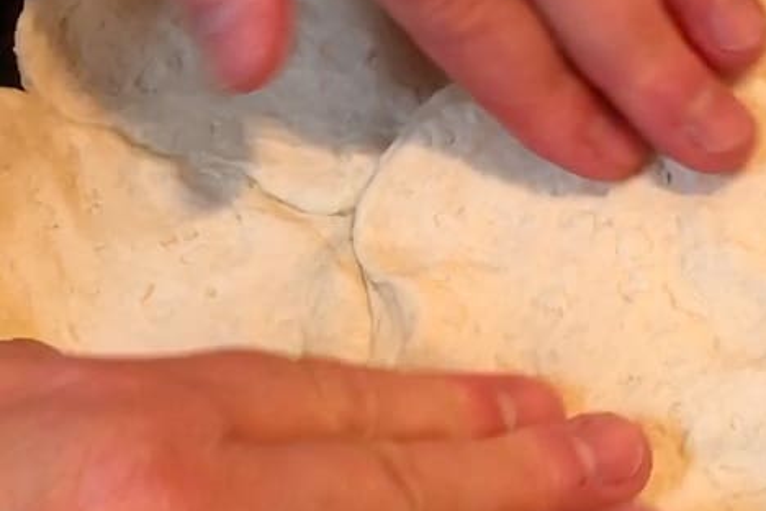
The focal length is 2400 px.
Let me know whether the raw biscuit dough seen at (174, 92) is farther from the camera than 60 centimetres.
Nope.
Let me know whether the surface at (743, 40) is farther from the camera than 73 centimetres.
Nope.
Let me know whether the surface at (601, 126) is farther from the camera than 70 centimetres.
Nope.
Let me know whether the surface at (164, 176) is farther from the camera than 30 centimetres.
Yep.
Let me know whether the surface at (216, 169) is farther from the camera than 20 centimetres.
Yep.
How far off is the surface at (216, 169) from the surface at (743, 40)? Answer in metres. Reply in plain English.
The actual distance between the surface at (743, 40) and the surface at (216, 169) is close to 0.099 metres.
